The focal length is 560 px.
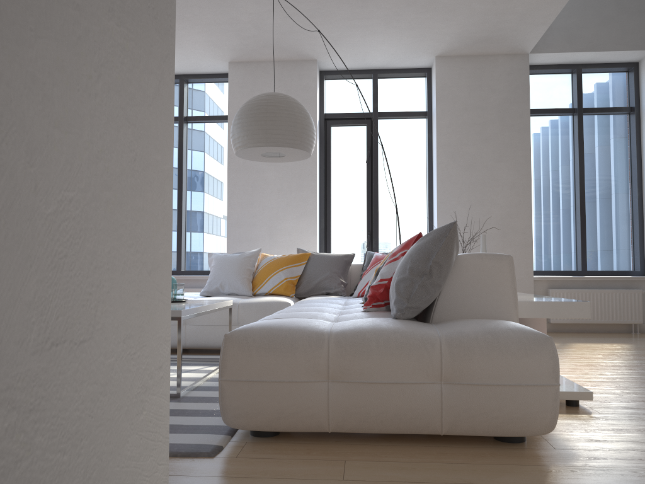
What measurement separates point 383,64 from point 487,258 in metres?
4.35

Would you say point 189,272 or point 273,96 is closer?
point 273,96

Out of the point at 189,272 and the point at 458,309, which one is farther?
the point at 189,272

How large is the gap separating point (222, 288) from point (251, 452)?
3.03 meters

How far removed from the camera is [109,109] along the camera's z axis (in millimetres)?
275

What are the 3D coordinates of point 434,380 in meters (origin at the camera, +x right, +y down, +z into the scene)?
(0.41, 0.51, 2.03)

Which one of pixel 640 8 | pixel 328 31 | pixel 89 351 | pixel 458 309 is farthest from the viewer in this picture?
pixel 640 8

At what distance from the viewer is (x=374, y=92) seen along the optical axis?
6486 mm

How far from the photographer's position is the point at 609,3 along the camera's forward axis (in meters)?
6.00

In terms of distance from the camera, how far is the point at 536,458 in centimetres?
191

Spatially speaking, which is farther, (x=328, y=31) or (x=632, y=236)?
(x=632, y=236)

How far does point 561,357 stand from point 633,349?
0.89 metres

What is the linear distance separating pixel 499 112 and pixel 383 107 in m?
1.33

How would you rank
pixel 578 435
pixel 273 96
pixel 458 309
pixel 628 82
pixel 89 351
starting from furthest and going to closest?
pixel 628 82, pixel 273 96, pixel 458 309, pixel 578 435, pixel 89 351

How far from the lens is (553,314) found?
2641 mm

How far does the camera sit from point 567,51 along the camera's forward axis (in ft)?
19.7

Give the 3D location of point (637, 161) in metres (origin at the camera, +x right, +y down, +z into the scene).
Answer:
(3.51, -0.90, 6.22)

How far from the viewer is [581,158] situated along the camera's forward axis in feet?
20.6

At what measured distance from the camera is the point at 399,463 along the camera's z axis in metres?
1.86

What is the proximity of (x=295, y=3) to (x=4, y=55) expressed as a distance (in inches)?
202

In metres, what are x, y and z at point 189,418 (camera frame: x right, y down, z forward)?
(-0.57, 0.75, 2.38)

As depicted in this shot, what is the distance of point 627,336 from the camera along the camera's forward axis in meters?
5.61

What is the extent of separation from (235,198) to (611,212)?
14.0 feet
